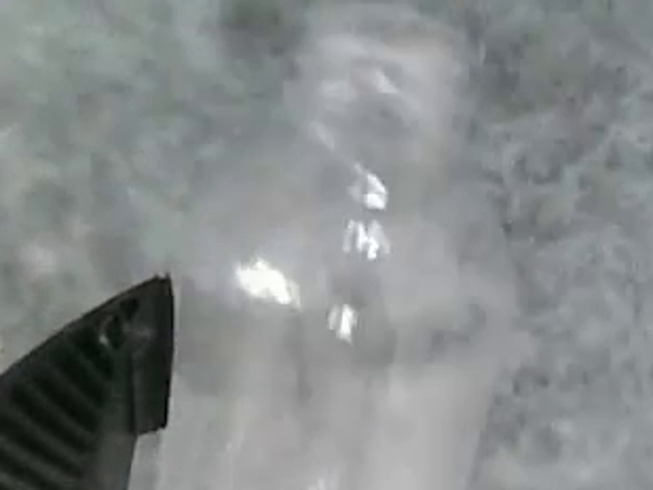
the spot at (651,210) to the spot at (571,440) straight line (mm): 43
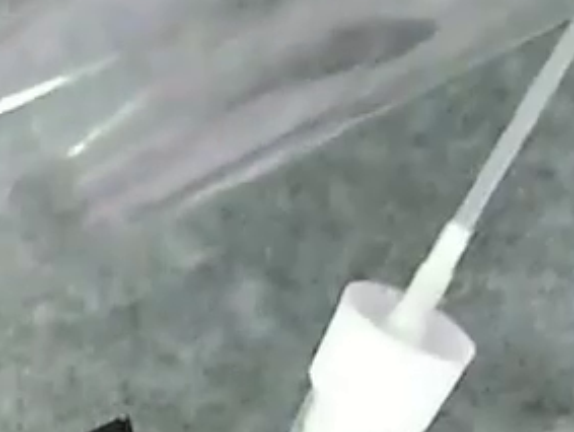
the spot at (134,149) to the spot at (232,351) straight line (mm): 40
